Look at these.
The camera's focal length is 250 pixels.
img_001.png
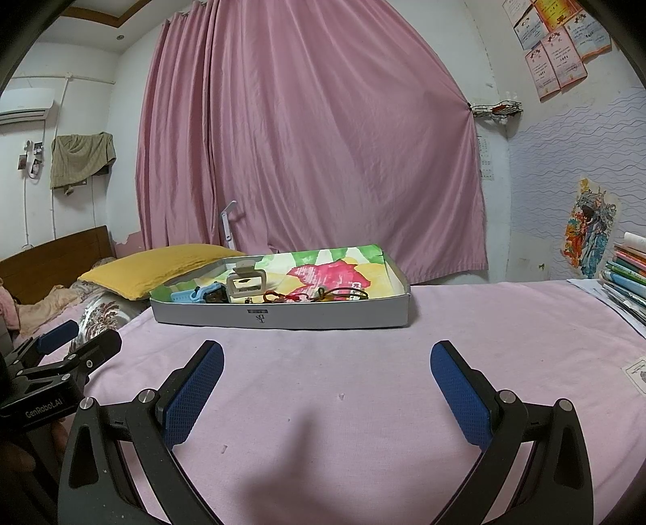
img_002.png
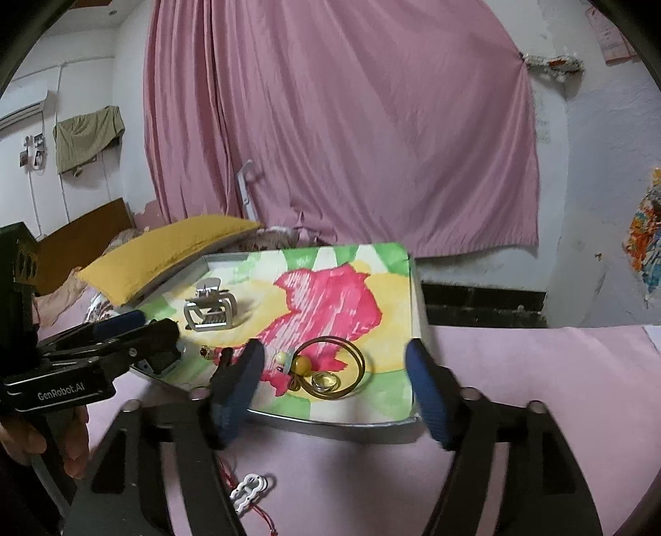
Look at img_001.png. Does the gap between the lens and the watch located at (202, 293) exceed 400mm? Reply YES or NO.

NO.

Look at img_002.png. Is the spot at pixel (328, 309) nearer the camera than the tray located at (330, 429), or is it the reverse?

The tray located at (330, 429).

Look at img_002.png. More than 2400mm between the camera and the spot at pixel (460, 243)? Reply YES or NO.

NO.

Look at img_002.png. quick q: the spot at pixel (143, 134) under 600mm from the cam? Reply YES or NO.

NO.

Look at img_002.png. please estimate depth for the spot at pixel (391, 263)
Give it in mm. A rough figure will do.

319mm.

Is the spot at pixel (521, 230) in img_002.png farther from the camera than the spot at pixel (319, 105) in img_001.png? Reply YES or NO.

NO.

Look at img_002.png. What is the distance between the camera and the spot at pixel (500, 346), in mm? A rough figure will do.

196mm.

